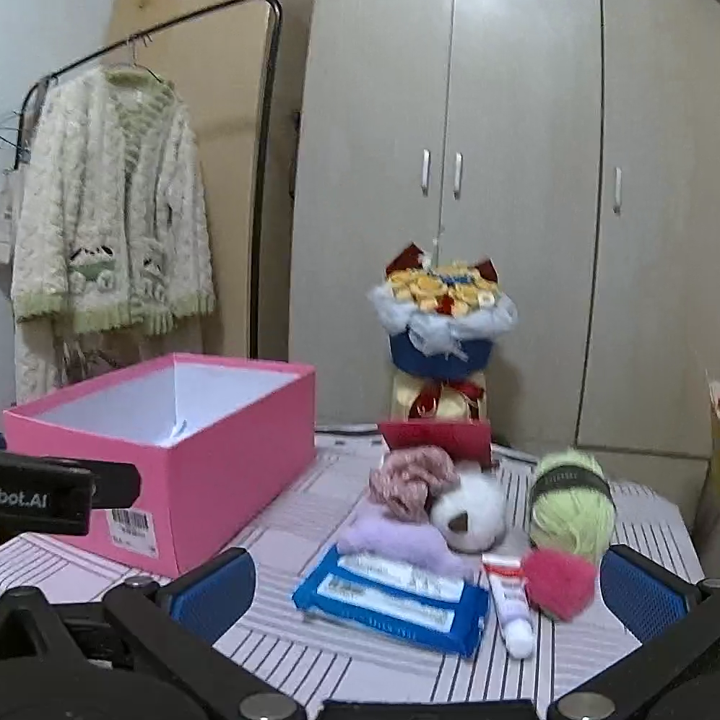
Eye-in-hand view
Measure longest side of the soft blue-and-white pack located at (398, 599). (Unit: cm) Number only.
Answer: 12.4
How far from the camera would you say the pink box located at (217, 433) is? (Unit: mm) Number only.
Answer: 398
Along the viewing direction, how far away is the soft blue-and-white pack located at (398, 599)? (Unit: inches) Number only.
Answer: 13.8
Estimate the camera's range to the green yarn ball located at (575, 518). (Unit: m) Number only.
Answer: 0.432
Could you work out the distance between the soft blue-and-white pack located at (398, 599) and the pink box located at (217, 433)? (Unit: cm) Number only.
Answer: 18.7
